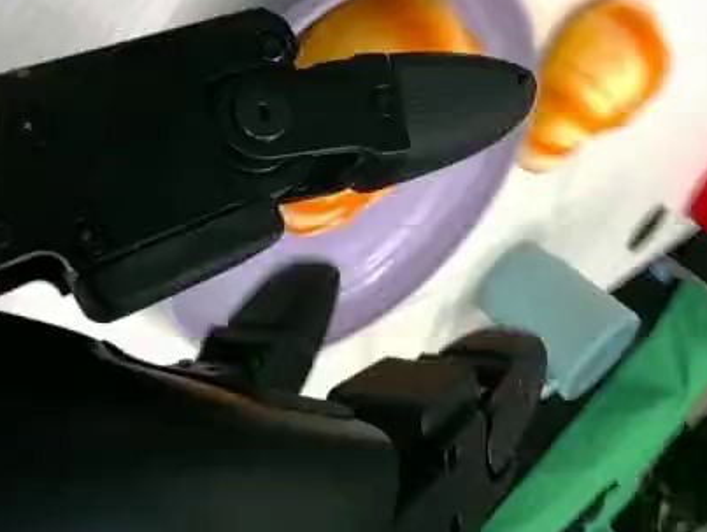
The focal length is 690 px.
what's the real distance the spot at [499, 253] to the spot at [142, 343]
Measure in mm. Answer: Straight line: 281 millimetres.
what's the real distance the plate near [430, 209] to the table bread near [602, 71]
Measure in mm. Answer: Straight line: 115 millimetres.
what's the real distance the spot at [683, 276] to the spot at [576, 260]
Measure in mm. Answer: Straight line: 625 millimetres.
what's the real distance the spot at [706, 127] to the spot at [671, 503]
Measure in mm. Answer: Straight line: 3711 millimetres.
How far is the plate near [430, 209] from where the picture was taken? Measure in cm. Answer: Depth: 36.8 centimetres.
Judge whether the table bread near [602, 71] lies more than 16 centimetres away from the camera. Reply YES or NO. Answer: YES
